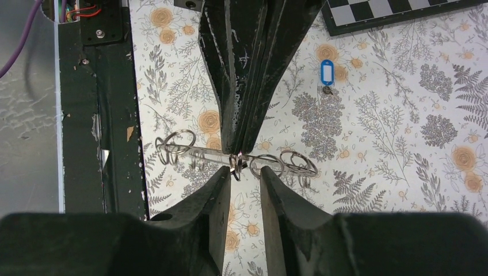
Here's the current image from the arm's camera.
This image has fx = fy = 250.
From the camera's view, if a tape measure were pulled out from the blue-tagged key near [327, 65] to reach the gripper, which way would it extend, left or right?
Answer: left
Which gripper side, right or left, should face away from the blue-tagged key near [327, 65] for a sideways push, as the camera sees it?
Answer: left
